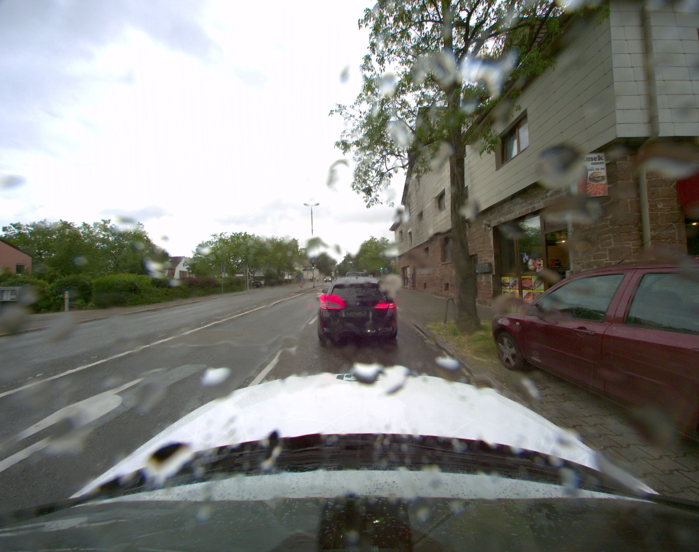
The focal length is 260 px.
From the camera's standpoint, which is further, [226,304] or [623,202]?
[226,304]

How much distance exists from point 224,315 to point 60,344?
445 centimetres

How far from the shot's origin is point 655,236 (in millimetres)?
5259

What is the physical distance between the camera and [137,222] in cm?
5589

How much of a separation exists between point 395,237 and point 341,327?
2288 cm

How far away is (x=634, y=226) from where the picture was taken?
528cm

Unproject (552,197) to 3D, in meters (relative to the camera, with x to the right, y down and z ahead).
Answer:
(5.22, -1.98, 6.88)

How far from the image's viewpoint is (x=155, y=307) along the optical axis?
649 inches

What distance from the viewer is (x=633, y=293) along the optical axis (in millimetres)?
2326

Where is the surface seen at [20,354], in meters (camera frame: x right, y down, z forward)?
(-7.38, 1.75, 5.78)

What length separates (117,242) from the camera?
48.9 m

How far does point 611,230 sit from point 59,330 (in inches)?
664

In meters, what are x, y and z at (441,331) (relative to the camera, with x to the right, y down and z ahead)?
(2.16, 1.38, 6.46)

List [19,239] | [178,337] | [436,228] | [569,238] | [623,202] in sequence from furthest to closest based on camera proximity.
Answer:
[19,239], [436,228], [178,337], [569,238], [623,202]

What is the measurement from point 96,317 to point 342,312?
13.5 m

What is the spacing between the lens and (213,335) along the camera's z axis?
6.88 metres

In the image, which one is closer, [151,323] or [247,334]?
[247,334]

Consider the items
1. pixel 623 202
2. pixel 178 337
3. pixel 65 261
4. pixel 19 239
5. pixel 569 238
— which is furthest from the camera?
pixel 19 239

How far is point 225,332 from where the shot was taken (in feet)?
23.5

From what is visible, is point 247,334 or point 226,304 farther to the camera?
point 226,304

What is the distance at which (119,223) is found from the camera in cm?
5102

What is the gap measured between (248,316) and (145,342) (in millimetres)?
3856

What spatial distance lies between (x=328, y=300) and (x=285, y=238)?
54.1 m
